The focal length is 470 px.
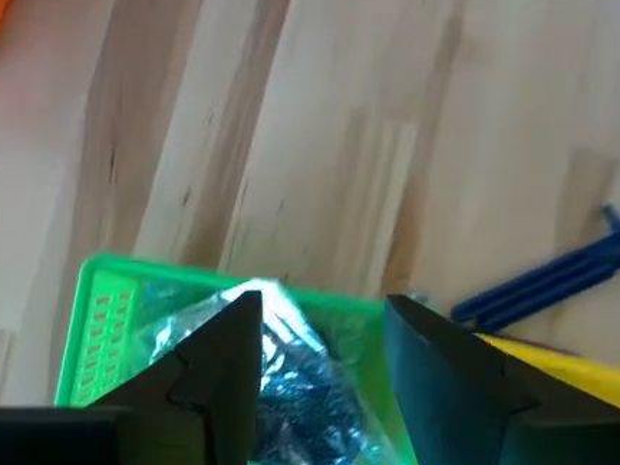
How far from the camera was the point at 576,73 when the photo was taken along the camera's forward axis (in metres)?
0.287

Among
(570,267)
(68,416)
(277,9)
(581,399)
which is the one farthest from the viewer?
(570,267)

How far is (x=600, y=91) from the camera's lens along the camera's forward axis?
0.948 feet

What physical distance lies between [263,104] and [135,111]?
0.068 metres

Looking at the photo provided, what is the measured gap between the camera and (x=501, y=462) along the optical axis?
6.2 centimetres

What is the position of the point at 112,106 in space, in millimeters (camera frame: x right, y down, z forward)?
(-104, -66, 239)

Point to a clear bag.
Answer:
(300, 388)

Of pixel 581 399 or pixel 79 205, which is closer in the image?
pixel 581 399

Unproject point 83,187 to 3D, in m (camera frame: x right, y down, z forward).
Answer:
(-0.118, -0.023, 0.235)

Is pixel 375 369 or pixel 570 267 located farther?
pixel 570 267

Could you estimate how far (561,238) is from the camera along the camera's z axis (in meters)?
0.281

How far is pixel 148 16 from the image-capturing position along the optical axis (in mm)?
244

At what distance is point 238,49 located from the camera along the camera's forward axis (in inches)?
9.91

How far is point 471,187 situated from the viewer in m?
0.272

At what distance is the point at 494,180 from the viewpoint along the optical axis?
0.901 ft

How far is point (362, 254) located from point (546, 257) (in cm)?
11.1

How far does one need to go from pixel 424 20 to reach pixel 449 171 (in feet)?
0.287

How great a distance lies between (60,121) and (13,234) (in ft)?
0.207
